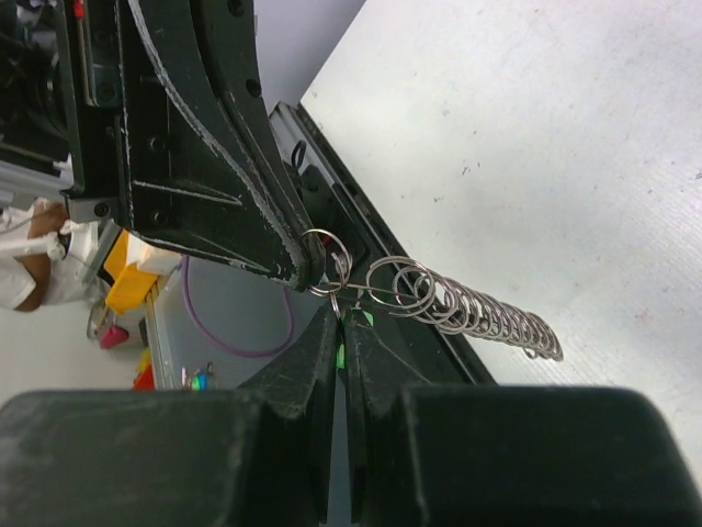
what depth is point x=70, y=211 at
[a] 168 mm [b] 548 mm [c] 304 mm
a
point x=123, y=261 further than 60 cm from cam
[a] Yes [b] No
a
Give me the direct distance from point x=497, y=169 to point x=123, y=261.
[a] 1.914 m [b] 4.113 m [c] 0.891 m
c
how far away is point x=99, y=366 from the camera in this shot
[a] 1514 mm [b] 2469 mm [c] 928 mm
b
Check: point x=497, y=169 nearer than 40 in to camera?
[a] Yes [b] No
a
